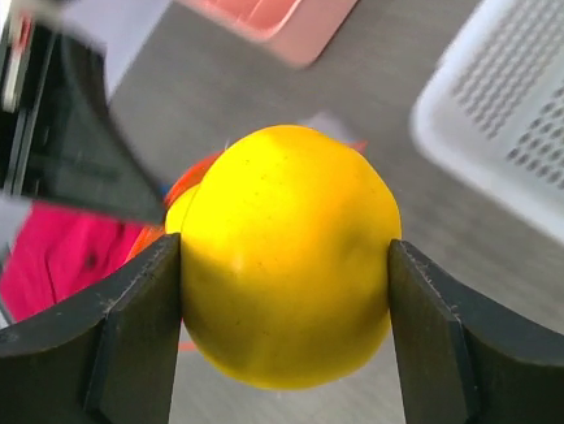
Query: Between the spot at pixel (515, 27) and the yellow lemon seen at (286, 252), what's the distance? Roughly is fine.
Result: 33 centimeters
Query: Check whether the distance from the camera to the spot at pixel (437, 31) is below 20 centimeters. Reply YES or NO.
Result: NO
Query: Which lies at the greater depth: the spot at pixel (515, 27) or the spot at pixel (373, 202)?
Result: The spot at pixel (515, 27)
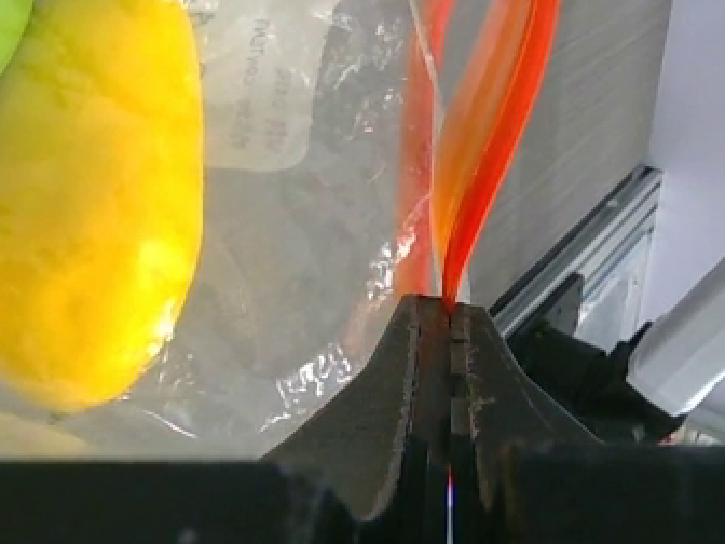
Query: Between the spot at pixel (398, 350) and the spot at pixel (518, 296), what's the distance? Roughly is fine.
Result: 59 centimeters
Query: Check whether the distance from the camera to the spot at pixel (657, 57) is below 50 centimeters. Reply YES or NO.
Result: NO
Query: Which lies at the greater depth: the spot at pixel (559, 50) or the spot at pixel (398, 350)?
Result: The spot at pixel (559, 50)
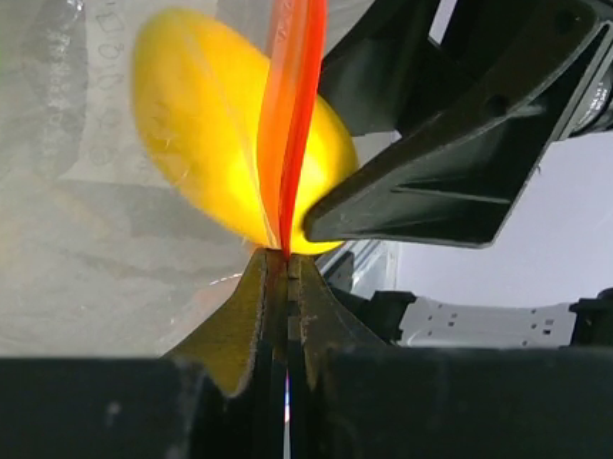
Query: Between the spot at pixel (411, 133) and the spot at pixel (254, 297), what's the distance? Roughly is fine.
Result: 11 centimeters
Query: Check whether the distance from the camera to the spot at pixel (411, 133) is below 9 centimeters. Reply YES or NO.
Result: NO
Query: Which lies at the greater depth: the spot at pixel (589, 160) or the spot at pixel (254, 297)?
Result: The spot at pixel (589, 160)
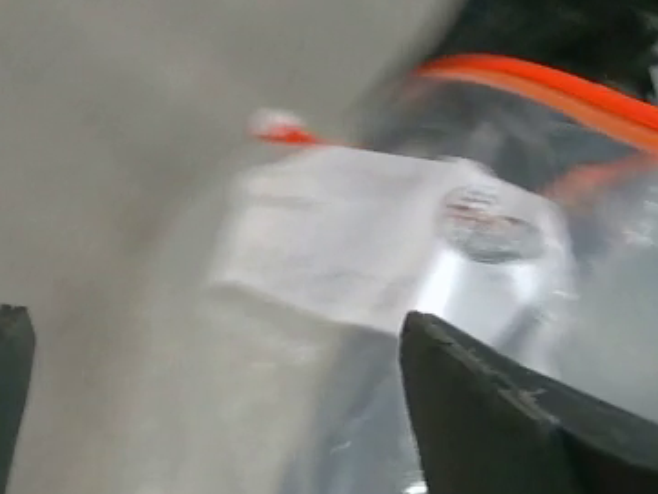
Query: Between the spot at pixel (179, 30) and the spot at pixel (618, 349), what's the distance? Roughly is fine.
Result: 45 centimeters
Query: Check whether the distance from the camera to the spot at pixel (405, 35) is below 89 centimeters. Reply YES or NO.
Result: YES
Query: Which lies at the greater depth: the spot at pixel (179, 30) or the spot at pixel (618, 349)?
Result: The spot at pixel (618, 349)
